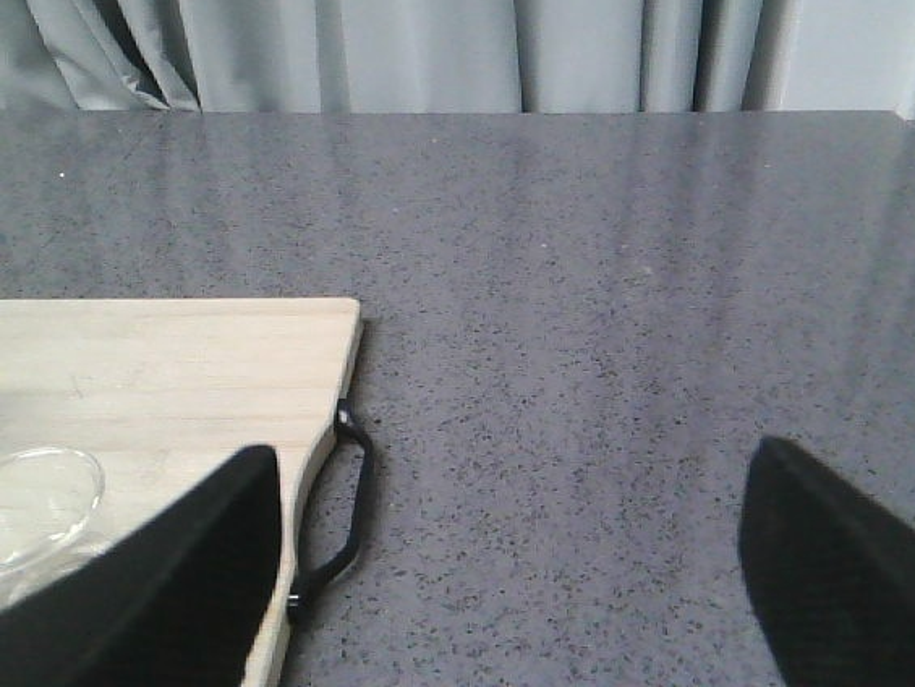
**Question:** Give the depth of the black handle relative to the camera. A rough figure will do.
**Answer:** 30 centimetres

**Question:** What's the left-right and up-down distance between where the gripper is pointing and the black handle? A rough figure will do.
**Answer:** 8 centimetres to the left; 14 centimetres down

